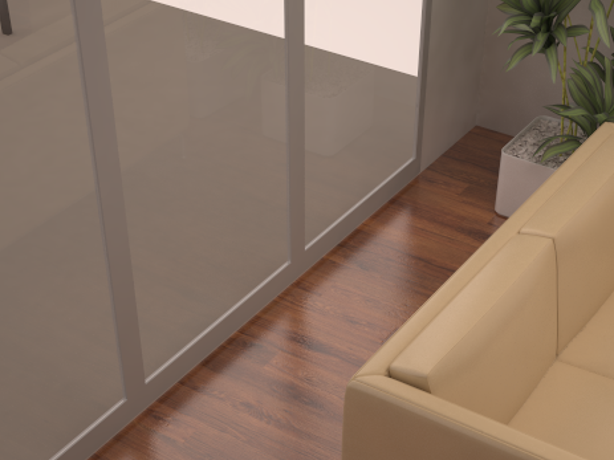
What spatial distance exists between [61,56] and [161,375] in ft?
4.43

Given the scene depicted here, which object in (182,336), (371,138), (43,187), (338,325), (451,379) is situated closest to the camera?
(451,379)

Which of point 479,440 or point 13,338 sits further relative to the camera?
point 13,338

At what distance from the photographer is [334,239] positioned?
5.05m

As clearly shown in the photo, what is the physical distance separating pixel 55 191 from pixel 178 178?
592mm

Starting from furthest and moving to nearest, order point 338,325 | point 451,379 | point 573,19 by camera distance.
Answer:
point 573,19 > point 338,325 > point 451,379

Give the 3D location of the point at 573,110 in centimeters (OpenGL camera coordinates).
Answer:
(106, 47, -477)

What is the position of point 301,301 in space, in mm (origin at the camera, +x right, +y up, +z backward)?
(-22, -292, -4764)

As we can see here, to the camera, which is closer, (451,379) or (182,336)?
(451,379)

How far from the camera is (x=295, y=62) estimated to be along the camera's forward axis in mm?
4346

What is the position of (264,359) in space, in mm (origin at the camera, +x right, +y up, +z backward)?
(-163, -496, -4449)

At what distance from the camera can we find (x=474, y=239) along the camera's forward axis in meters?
5.15

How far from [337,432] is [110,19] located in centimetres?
162

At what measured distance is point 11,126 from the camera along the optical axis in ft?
10.6

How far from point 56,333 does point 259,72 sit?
119 centimetres

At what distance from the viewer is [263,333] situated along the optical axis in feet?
15.1

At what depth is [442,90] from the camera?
5541mm

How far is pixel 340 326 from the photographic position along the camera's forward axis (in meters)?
4.62

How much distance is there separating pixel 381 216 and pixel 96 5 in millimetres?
2218

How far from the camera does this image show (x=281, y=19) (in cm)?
419

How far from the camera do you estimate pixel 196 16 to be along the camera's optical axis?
3.78 metres

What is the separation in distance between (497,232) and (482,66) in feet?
7.47
